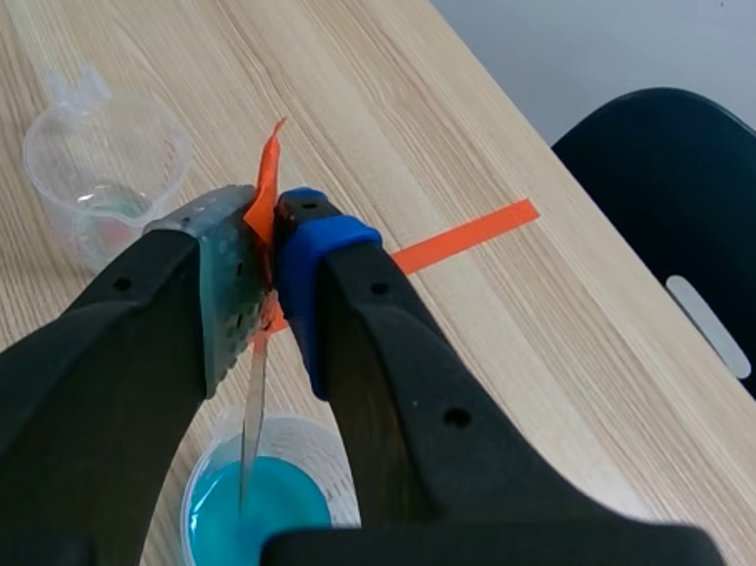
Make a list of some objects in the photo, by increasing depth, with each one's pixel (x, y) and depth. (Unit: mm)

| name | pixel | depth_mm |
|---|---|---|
| clear plastic measuring cup | [102, 165] | 474 |
| orange tape strip | [413, 258] | 504 |

